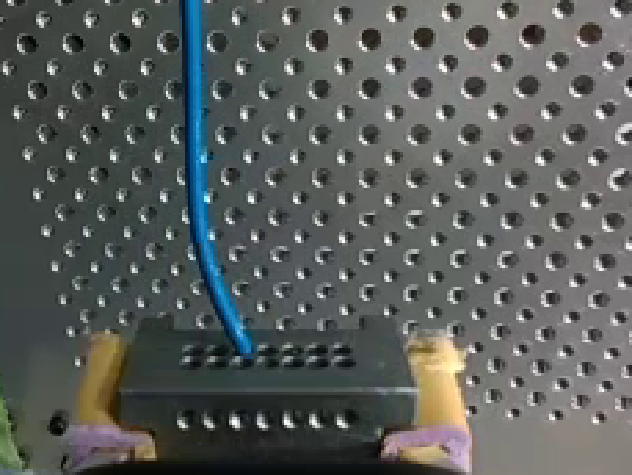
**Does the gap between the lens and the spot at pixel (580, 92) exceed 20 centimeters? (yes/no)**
yes

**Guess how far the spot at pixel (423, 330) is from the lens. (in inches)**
~15.5 inches

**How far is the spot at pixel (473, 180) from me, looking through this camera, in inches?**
~13.9 inches

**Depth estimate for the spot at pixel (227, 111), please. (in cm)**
~34.3 centimeters

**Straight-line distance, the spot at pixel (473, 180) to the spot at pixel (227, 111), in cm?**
~10.7 centimeters

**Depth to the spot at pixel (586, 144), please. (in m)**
~0.339 meters

